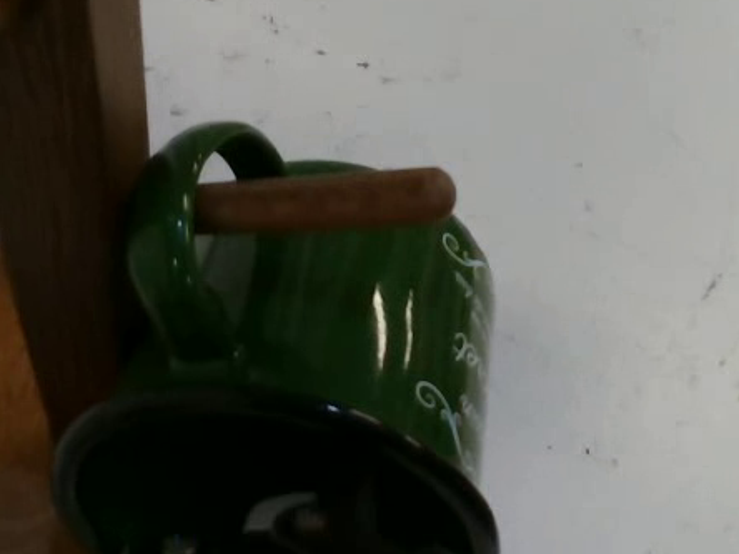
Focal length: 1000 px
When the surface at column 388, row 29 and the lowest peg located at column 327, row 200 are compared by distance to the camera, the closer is the lowest peg located at column 327, row 200.
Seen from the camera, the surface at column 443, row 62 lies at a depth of 0.42 m.
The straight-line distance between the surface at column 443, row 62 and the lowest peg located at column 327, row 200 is 0.26 m.
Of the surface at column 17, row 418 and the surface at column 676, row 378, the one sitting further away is the surface at column 676, row 378.
